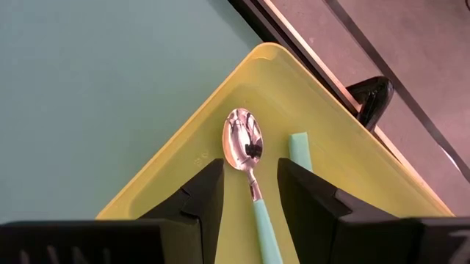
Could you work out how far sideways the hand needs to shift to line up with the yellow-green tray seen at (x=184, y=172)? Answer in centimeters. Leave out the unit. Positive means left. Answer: +5.4
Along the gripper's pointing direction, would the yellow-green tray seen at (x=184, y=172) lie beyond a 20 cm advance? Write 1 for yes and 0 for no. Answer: 0
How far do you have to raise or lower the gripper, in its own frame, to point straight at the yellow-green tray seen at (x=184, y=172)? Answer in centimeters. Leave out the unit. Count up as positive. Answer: -5.1
